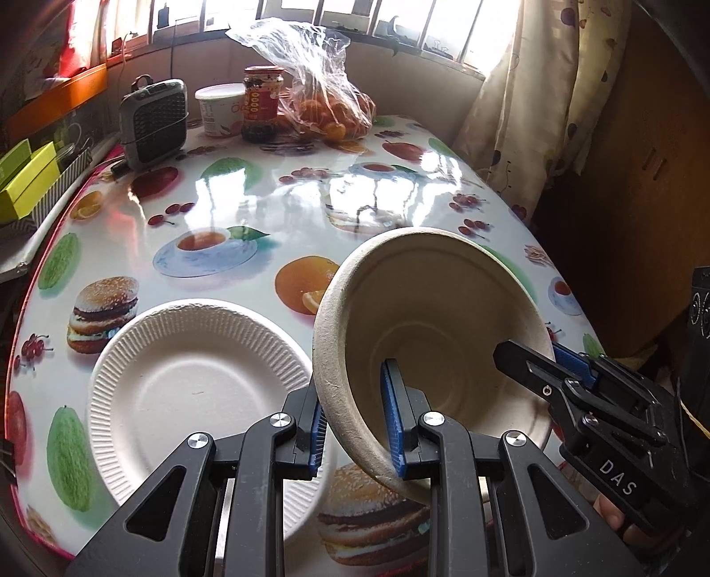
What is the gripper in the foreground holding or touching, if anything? It is gripping the rim of a beige bowl.
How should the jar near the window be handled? Grip it firmly around its sides and keep it upright, as it may be breakable.
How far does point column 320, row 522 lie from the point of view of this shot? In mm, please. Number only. 130
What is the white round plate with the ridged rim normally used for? It is normally used for serving food.
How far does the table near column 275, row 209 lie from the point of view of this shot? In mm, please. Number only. 288
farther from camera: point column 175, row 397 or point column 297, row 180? point column 297, row 180
